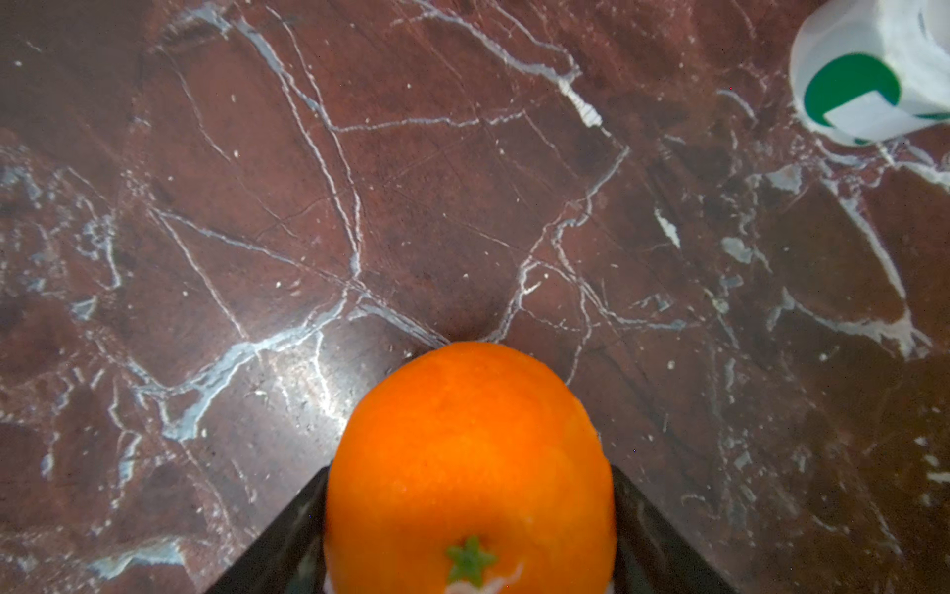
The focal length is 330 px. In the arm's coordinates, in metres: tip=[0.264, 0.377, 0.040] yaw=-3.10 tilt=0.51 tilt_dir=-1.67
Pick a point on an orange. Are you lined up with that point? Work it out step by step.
Orange: pixel (470, 461)
Going straight down, the gripper lands at: (469, 483)
Error right in the image: about -0.002 m
Error up in the image: about 0.018 m
Image right, in the arm's axes = (cos(yaw), sin(yaw)) = (cos(-3.10), sin(-3.10)) = (-0.999, -0.042)
Image up, in the arm's axes = (-sin(yaw), cos(yaw)) = (0.042, -0.999)
Move = error right * image right + error up * image up = -0.002 * (-0.999, -0.042) + 0.018 * (0.042, -0.999) = (0.003, -0.018) m
Goal = tip + move = (0.264, 0.377) + (0.003, -0.018) = (0.267, 0.359) m
Distance to move = sqrt(0.003^2 + (-0.018)^2) = 0.018 m
Lined up (within 0.02 m)? 0.018 < 0.02, so yes
